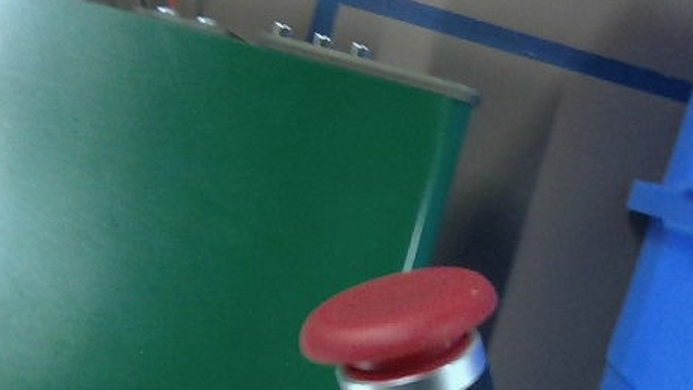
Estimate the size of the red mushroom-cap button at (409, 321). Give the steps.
Actual span ≈ 4.1 cm
Opposite edges: (300, 344), (496, 304)
Apparent span = √((496 - 300)² + (344 - 304)²) = 200 px
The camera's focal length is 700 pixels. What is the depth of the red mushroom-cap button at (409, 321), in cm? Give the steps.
Depth = focal length · actual span / apparent span = 700 · 4.1 / 200 = 14.3 cm
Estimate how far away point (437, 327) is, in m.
0.134
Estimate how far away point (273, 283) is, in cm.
25.1
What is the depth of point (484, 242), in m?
0.322
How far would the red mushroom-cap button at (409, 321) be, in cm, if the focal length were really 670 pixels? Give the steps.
Depth = focal length · actual span / apparent span = 670 · 4.1 / 200 = 13.7 cm
